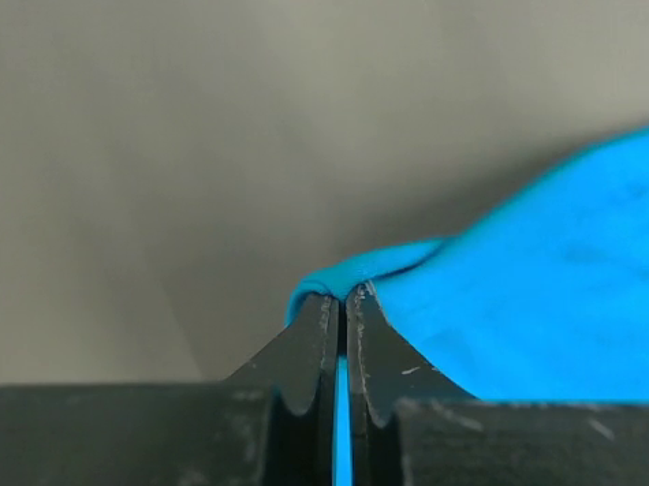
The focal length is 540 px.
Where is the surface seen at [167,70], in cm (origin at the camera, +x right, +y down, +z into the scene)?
(-7.4, -8.2, 25.1)

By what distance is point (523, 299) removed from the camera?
242mm

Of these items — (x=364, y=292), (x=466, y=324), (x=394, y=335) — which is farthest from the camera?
(x=466, y=324)

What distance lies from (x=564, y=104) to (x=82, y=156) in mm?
232

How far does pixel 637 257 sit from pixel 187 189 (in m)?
0.214

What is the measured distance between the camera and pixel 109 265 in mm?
255

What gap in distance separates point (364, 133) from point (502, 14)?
8.8 cm

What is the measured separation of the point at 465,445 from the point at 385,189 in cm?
22.5

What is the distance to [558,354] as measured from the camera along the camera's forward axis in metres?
0.248

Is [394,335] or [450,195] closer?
[394,335]

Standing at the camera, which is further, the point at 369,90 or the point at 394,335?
the point at 369,90

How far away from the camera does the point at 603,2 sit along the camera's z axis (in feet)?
0.819

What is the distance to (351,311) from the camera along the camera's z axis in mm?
117

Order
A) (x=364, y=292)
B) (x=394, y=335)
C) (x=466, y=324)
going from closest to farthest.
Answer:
(x=394, y=335) < (x=364, y=292) < (x=466, y=324)

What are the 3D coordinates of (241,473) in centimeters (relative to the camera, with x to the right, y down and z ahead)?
(-0.5, 1.4, 3.3)

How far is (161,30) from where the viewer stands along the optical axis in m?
0.250

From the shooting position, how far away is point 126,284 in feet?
0.836

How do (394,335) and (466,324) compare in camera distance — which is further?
(466,324)

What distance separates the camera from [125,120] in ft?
0.827

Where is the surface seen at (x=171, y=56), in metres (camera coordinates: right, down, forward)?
(-0.072, -0.088, 0.251)

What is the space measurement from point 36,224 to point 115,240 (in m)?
0.038

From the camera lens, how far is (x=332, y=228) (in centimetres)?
25.4

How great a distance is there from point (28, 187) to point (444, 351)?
0.209 m
